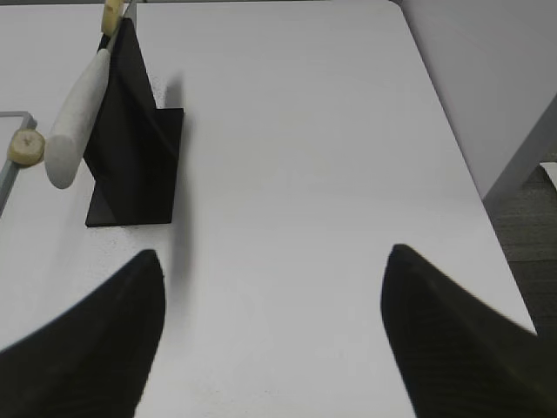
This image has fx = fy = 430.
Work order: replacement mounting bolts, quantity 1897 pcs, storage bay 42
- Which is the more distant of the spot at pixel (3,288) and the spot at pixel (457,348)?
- the spot at pixel (3,288)
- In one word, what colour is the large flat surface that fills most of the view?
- White
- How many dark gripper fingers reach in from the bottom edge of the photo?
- Two
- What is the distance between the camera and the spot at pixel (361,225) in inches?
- roughly 16.0 inches
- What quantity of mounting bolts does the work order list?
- 1897 pcs
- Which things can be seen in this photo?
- A black stand on a flat base, a pale rounded utensil-like object leaning on it, a metal piece with a round tan knob, and two dark gripper fingers.
